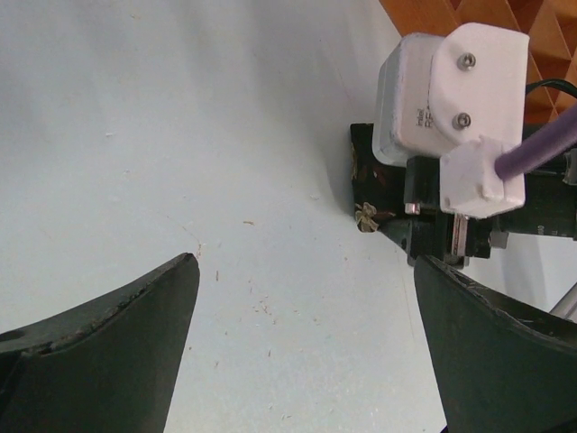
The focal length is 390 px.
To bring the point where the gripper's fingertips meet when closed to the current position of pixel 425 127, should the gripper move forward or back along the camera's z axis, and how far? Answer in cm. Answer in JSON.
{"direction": "back", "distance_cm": 2.5}

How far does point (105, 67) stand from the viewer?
0.20m

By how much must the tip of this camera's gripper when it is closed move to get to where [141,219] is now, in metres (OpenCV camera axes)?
(-0.083, -0.016, 0.058)

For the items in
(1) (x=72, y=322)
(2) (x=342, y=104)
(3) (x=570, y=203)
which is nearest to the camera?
(1) (x=72, y=322)

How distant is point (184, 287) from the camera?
0.444 ft

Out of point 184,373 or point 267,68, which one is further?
point 267,68

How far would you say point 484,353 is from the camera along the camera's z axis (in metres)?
0.09

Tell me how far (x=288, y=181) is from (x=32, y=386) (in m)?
0.21

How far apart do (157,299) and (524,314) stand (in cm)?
9.4

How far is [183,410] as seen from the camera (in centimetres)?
21.6

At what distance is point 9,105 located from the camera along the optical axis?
0.18 meters

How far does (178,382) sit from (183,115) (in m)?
0.15

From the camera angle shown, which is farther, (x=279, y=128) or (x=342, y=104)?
(x=342, y=104)

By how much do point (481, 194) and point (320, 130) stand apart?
17.6 cm

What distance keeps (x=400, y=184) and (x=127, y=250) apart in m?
0.17

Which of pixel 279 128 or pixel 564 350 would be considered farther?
pixel 279 128

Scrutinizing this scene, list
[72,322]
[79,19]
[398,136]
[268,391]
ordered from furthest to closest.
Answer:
1. [268,391]
2. [79,19]
3. [398,136]
4. [72,322]

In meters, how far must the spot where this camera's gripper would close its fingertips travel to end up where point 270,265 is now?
0.10

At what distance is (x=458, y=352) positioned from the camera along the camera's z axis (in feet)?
0.34

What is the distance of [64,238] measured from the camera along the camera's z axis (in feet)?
0.61

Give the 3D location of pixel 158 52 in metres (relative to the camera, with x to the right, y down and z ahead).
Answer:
(-0.071, -0.089, 0.214)

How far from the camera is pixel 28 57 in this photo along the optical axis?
0.18 meters

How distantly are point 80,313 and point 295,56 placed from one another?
0.23 metres

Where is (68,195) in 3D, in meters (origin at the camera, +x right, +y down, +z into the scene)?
(-0.104, -0.010, 0.189)

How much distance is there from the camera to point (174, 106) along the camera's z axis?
219mm

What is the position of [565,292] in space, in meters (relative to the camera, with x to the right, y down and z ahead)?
(0.386, 0.106, 0.515)

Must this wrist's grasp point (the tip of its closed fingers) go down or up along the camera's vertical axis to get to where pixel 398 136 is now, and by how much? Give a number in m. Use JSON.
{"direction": "up", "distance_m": 0.044}
